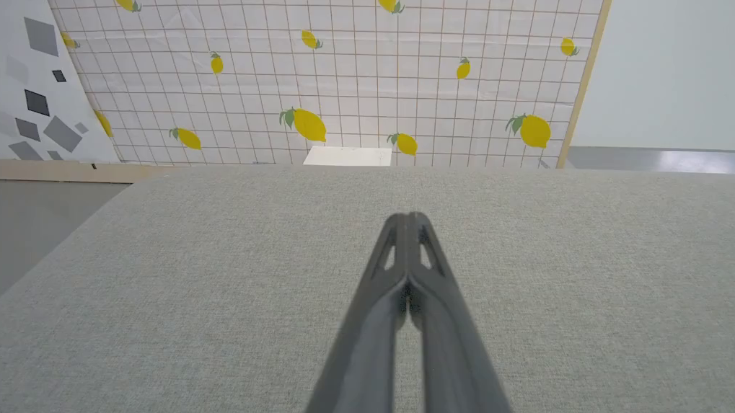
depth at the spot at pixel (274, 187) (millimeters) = 410
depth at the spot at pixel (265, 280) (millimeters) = 287
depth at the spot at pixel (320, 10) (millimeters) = 778
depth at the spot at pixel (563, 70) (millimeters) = 792
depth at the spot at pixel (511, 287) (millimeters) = 262
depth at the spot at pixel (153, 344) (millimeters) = 246
